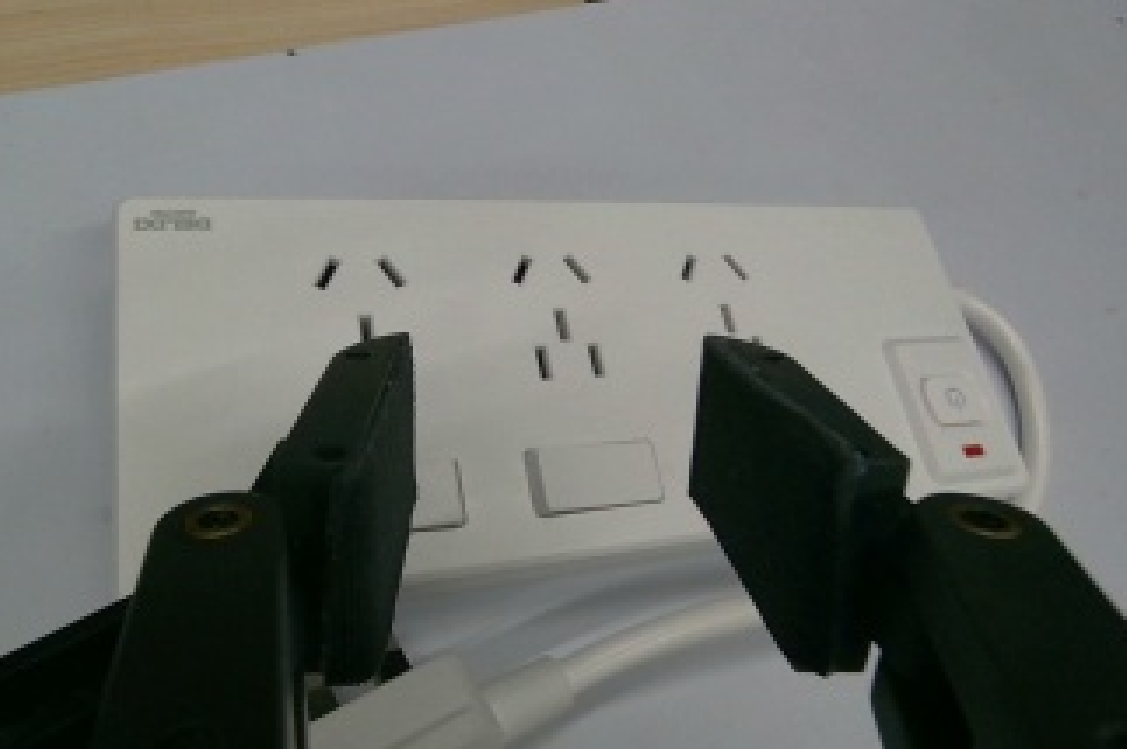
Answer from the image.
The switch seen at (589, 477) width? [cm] roughly 1.3 cm
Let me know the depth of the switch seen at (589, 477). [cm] roughly 15.9 cm
